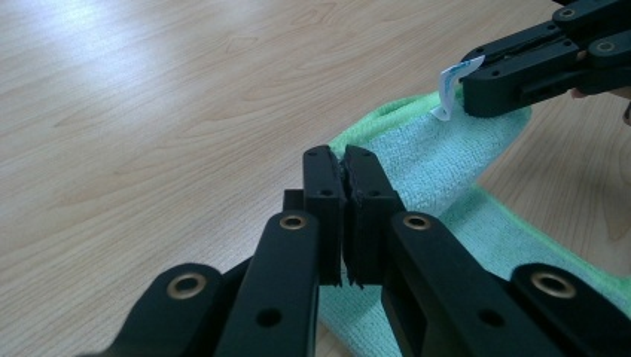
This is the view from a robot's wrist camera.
Query: I want to know how far the towel near (438, 159) is from the camera. I need it in mm. Leave out the unit.
Result: 118
Query: Estimate the real-world distance between the towel near (438, 159) and the surface at (369, 164). I need it in mm. Leave out the unit.
Result: 38
Query: Estimate the true distance between the surface at (529, 51) and the surface at (627, 234). I need it in mm. Leave out the unit.
Result: 152
